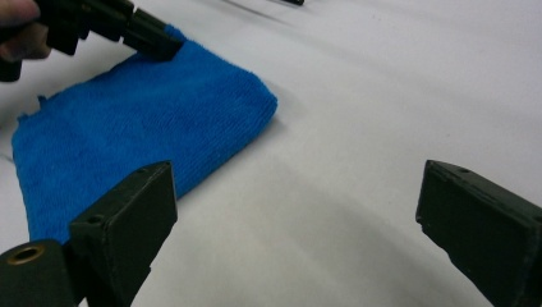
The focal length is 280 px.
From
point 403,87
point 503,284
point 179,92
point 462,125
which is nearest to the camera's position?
point 503,284

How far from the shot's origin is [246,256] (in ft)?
0.446

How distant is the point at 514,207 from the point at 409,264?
0.214 ft

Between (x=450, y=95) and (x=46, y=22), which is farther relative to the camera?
(x=46, y=22)

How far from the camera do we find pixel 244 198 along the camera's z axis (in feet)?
0.505

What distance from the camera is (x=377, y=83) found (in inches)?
7.00

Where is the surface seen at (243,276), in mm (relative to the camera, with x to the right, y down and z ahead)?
(-13, 58, 131)

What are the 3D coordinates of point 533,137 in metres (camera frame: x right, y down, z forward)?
(0.130, -0.008, 0.137)

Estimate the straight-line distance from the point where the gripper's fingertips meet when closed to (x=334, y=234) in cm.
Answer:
4.4

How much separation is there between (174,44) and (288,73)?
0.096 meters

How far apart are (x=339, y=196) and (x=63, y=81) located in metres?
0.284

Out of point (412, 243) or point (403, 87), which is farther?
point (403, 87)

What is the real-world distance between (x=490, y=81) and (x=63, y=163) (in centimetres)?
26.8

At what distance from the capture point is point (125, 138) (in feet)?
0.597

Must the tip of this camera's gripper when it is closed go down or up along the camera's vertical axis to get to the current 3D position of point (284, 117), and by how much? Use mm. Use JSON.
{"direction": "up", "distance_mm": 30}

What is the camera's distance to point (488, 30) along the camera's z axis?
7.15 inches

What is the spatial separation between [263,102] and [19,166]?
0.170m

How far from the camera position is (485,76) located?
0.163 meters

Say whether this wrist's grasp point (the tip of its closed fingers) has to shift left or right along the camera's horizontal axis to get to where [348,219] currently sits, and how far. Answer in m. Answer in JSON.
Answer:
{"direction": "right", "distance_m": 0.029}

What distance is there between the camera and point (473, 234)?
7.3 cm

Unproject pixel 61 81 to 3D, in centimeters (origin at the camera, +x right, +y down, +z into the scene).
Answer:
(-20.3, -7.0, 26.9)

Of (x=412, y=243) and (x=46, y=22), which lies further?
(x=46, y=22)

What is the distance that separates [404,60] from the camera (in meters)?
0.183

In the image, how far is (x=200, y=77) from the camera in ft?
0.654

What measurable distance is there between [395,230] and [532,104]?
10.4cm

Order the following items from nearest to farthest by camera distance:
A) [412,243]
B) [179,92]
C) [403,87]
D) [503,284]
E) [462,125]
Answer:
[503,284] < [412,243] < [462,125] < [403,87] < [179,92]

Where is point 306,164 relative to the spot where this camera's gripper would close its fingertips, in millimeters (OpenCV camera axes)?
(11, 0, 45)
